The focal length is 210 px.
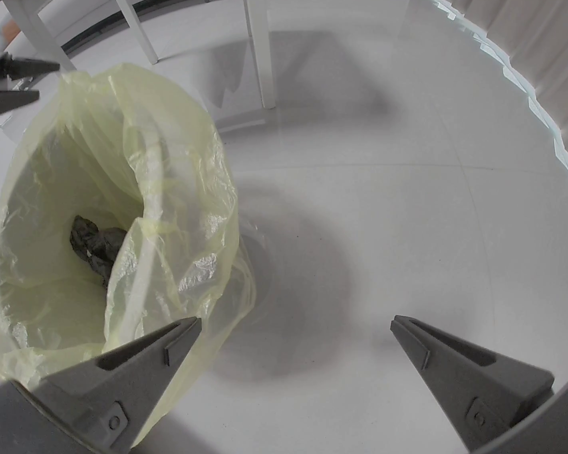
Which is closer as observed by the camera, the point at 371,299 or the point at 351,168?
the point at 371,299

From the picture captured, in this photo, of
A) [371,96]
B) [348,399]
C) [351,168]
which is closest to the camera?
[348,399]

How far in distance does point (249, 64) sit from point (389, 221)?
1.700 ft

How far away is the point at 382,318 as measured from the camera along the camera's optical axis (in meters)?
0.285

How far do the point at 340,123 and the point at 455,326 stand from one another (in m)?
0.438

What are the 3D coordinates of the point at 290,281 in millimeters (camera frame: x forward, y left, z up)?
(309, -10, -82)

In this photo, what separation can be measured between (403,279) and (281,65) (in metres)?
0.559

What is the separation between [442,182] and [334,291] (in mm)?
301

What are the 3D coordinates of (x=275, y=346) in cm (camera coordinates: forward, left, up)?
(28.4, 1.5, -17.7)

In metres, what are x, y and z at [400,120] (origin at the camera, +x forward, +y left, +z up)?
(0.381, -0.253, 0.232)

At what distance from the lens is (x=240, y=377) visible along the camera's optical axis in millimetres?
273

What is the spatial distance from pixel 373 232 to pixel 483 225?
0.836 feet

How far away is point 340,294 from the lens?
29.9 centimetres

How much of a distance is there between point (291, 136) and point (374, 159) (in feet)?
0.540

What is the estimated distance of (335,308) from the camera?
0.294 meters

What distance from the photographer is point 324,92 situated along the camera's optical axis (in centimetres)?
40.9

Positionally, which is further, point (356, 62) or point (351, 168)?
point (356, 62)

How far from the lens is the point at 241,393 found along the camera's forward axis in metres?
0.265

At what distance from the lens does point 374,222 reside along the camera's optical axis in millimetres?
325

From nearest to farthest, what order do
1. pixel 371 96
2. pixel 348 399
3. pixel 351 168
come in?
pixel 348 399
pixel 351 168
pixel 371 96

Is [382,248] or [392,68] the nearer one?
[382,248]

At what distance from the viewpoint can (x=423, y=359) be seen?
64mm

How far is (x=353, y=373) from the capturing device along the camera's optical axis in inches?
10.43
